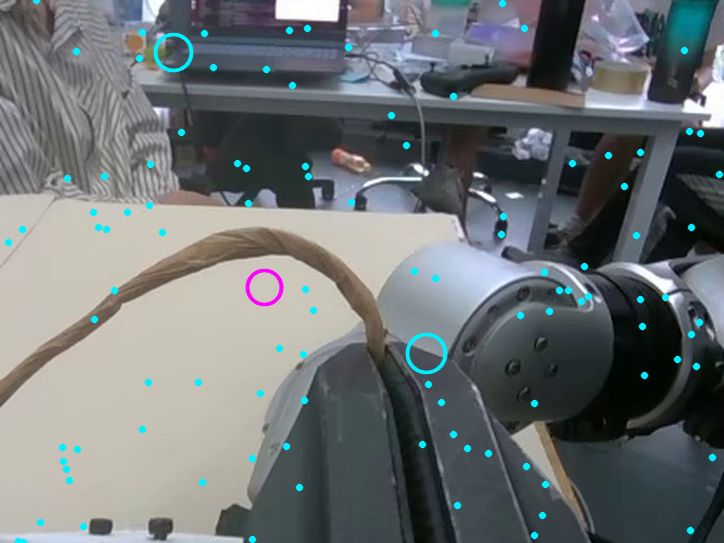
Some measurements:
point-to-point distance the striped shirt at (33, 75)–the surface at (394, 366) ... 0.930 metres
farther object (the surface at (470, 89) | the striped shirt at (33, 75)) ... the surface at (470, 89)
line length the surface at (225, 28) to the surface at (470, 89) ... 0.451 metres
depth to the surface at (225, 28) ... 1.223 metres
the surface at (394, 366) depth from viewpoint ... 0.088 metres
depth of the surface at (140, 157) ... 0.991 metres
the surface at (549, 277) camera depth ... 0.240 metres
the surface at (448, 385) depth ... 0.081 metres
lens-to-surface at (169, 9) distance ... 1.228 metres
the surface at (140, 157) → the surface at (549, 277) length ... 0.861 metres
